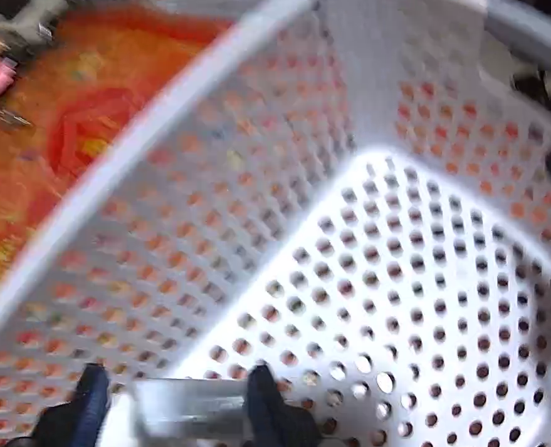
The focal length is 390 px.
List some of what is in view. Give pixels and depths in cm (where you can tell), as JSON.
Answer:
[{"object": "white perforated basket", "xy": [407, 269], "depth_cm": 22.4}, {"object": "white block", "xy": [187, 413]}]

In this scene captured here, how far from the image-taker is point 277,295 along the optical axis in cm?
23.6

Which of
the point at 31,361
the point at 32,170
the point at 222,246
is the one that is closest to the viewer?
the point at 31,361

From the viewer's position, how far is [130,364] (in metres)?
0.19

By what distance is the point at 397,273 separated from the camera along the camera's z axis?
0.743 ft

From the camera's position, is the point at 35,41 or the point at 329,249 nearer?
the point at 329,249

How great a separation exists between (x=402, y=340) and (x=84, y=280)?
17.2 cm

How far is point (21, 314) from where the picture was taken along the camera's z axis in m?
0.12

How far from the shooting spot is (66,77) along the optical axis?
1.487 ft

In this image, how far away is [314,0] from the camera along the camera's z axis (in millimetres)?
170

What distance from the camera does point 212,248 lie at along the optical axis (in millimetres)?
200

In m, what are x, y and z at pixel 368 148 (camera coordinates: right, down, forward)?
(0.068, -0.055, 0.269)

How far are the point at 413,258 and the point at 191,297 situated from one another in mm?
136

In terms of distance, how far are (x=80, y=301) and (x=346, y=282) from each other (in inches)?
5.95

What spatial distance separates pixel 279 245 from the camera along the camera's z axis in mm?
245

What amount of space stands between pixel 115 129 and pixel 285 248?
24.2cm

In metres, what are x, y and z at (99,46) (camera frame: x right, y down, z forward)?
(-0.235, -0.268, 0.473)

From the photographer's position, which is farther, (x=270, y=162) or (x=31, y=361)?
(x=270, y=162)
